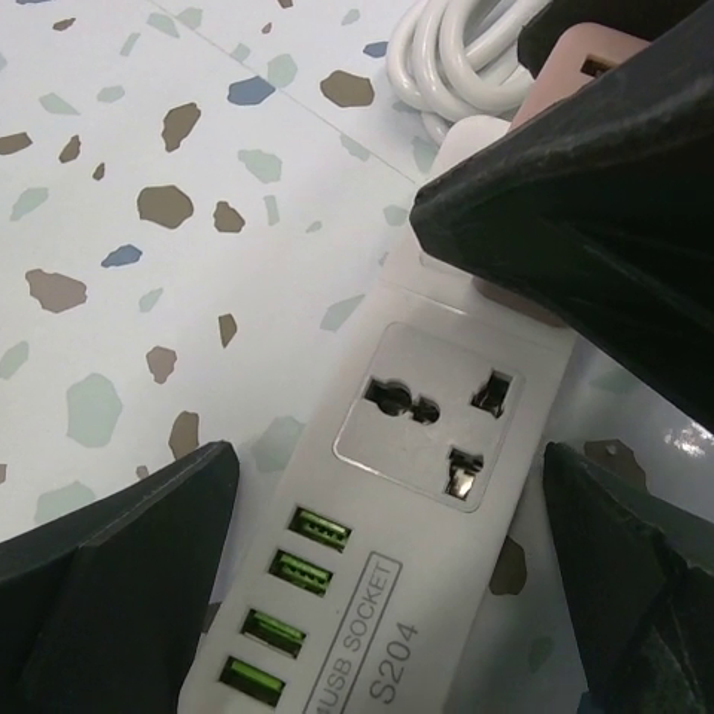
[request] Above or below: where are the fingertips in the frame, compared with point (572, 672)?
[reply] above
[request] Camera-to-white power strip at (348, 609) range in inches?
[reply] 4.6
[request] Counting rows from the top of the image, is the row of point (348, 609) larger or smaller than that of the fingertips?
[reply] larger
